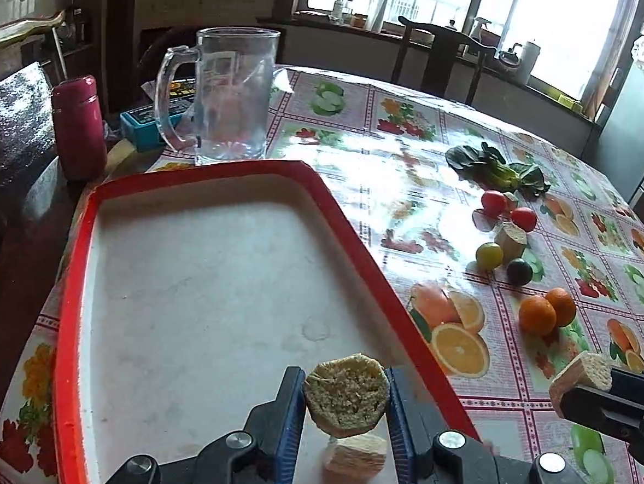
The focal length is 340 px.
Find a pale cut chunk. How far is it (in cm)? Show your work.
Position in the image: (346, 395)
Endpoints: (307, 407), (389, 386)
Apparent size = sqrt((389 - 307)^2 + (407 - 386)^2) = 85 px
Real size ≈ 2.7 cm
Distance = focal length * real size / apparent size = 340 * 2.7 / 85 = 10.8 cm
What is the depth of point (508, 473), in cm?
6.9
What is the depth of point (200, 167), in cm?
27.1
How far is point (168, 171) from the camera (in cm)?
25.7
